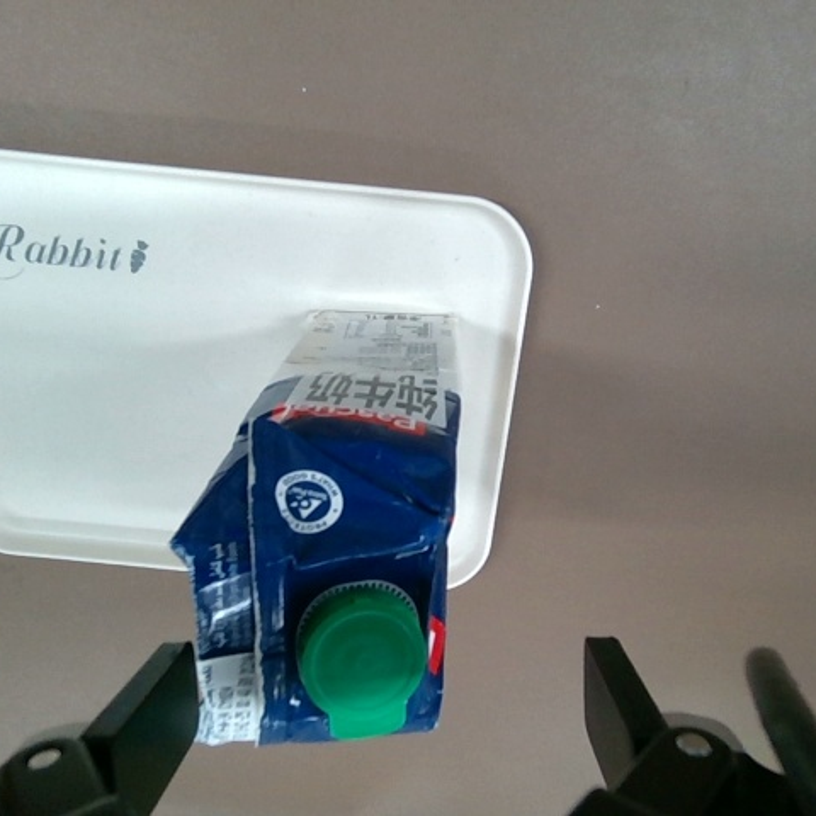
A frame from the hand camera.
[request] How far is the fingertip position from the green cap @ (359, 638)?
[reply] 16 mm
